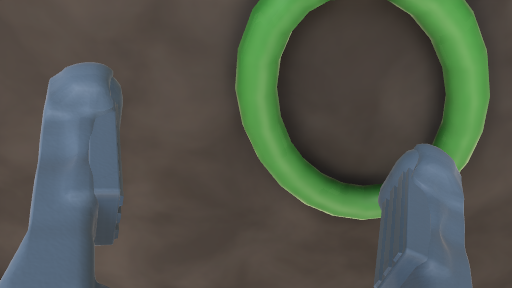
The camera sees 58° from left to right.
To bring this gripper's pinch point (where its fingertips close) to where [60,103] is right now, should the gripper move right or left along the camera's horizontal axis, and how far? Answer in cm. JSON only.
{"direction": "left", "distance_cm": 4.3}

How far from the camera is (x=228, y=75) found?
0.18 metres

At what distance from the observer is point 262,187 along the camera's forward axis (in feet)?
0.72

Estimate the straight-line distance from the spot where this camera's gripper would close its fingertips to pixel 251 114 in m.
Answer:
0.05

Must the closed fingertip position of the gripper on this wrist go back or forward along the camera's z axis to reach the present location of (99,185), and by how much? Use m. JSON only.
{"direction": "back", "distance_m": 0.039}

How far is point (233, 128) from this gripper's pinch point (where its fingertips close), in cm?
7.7

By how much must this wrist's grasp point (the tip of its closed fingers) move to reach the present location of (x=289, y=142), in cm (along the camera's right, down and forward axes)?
(1.3, 0.1, 6.7)

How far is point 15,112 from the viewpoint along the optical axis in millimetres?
194

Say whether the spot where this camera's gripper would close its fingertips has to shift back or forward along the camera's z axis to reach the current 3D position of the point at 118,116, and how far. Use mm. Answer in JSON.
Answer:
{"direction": "back", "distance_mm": 19}

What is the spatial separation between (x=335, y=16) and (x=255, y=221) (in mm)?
112

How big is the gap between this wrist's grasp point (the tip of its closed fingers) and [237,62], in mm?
54

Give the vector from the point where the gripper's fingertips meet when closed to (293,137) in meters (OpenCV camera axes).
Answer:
(0.015, -0.001, 0.078)

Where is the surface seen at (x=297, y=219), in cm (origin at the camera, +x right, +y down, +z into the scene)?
(2.1, 3.8, 23.3)

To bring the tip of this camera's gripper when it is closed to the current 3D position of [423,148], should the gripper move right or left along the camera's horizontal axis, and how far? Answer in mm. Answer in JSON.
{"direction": "right", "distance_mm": 42}

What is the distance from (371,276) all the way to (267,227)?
0.236ft

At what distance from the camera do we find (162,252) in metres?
0.25

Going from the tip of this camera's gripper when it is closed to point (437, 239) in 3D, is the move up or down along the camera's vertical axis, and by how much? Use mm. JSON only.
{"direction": "down", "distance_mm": 22}

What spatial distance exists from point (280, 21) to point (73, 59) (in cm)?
8.4

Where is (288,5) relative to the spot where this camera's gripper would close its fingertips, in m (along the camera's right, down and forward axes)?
(0.009, -0.043, 0.025)

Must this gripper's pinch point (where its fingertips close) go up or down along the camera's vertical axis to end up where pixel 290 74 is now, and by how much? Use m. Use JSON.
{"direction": "up", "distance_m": 0.026}
